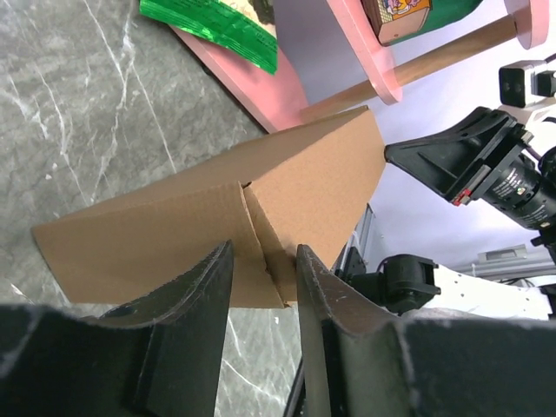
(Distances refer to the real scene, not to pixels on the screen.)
Point (303, 380) lies at a distance from point (275, 202) of about 38 cm.
Of point (259, 207) and point (96, 107), the one with the larger depth is point (96, 107).
In this image, the depth of point (303, 380) is roughly 45 cm.
Measured point to point, point (259, 207) and point (49, 175) are 20 cm apart.
Seen from the camera, point (275, 202) lies at a depth of 15 cm.
Measured from the camera, the closer of point (272, 255) and point (31, 244) is point (272, 255).
